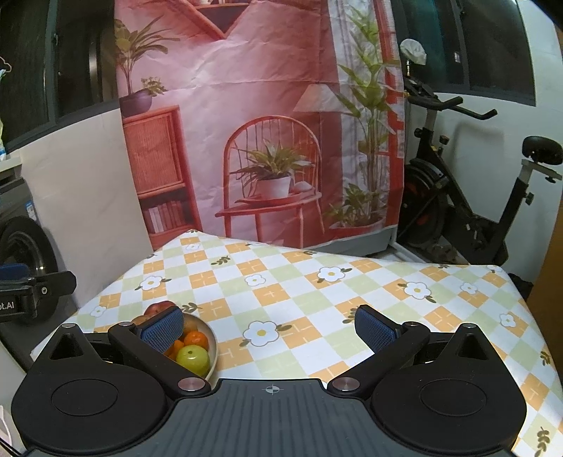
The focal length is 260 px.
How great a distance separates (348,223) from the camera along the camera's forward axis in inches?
47.88

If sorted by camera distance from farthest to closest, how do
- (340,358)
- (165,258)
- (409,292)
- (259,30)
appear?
1. (259,30)
2. (165,258)
3. (409,292)
4. (340,358)

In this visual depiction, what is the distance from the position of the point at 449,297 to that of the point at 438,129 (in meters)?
1.305

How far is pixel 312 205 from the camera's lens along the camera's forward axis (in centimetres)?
111.5

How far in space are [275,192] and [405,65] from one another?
4.236 ft

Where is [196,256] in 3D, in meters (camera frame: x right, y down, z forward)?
(-0.182, 0.027, 0.637)

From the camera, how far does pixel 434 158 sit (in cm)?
107.6

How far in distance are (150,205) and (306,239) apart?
674 mm

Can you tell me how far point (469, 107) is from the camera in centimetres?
94.3

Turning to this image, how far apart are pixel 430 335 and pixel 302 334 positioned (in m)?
0.326

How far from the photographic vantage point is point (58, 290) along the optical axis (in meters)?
0.158

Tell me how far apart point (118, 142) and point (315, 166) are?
892 mm

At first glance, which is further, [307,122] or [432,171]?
[432,171]

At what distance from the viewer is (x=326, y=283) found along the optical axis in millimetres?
495

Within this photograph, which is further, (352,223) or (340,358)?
(352,223)

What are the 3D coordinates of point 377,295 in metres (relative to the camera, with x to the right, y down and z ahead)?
(0.195, 0.090, 0.442)

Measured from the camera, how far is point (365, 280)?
48.9 centimetres

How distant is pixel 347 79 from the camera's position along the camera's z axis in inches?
35.84

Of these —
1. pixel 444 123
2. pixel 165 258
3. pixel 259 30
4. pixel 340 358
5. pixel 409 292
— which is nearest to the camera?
pixel 340 358

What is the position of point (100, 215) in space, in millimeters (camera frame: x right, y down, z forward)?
(-821, -147, 1081)

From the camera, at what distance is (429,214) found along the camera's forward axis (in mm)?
1188

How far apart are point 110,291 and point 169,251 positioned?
20.3 cm

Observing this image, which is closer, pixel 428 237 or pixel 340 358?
pixel 340 358
